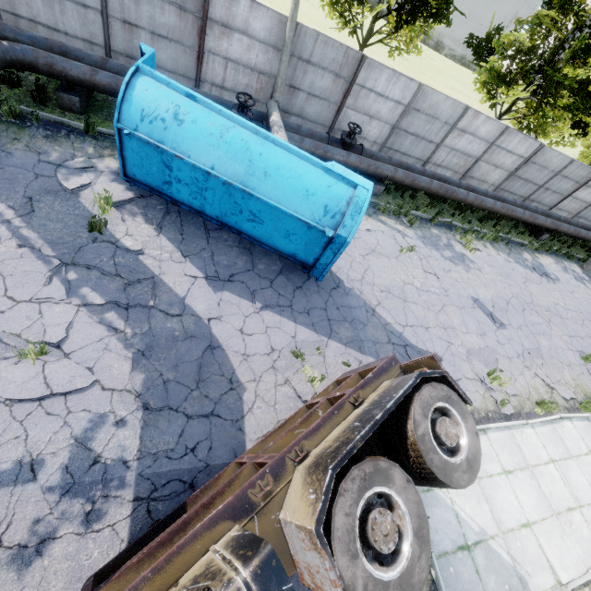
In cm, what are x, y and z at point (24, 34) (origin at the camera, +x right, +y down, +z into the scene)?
(-739, -711, 805)

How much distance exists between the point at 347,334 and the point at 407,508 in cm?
489

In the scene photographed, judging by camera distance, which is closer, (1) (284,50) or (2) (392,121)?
(1) (284,50)

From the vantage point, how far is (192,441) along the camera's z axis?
5.10m

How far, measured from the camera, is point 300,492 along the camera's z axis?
9.92ft

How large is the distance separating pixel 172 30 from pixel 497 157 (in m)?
16.5

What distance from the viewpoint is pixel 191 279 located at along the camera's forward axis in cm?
696

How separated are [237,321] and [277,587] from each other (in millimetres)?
5079

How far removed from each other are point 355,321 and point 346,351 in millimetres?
1050

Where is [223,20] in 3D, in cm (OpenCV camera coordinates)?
(-240, -922, 992)

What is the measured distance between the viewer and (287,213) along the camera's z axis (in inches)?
260

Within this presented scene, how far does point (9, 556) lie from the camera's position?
366cm

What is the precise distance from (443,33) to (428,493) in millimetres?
86649

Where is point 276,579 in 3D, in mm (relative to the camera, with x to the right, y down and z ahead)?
(-136, 2034, 2117)

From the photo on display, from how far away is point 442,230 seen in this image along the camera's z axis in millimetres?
13727

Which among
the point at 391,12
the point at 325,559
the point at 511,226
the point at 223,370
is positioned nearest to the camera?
the point at 325,559

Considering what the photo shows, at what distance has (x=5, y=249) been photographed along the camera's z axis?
18.8 feet

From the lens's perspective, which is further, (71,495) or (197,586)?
(71,495)

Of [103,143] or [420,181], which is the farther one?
[420,181]

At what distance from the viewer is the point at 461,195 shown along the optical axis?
46.0 feet

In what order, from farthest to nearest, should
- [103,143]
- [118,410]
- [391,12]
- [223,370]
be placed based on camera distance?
[391,12] > [103,143] > [223,370] > [118,410]

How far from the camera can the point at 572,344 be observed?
12055 mm

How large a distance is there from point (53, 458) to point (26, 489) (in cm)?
42
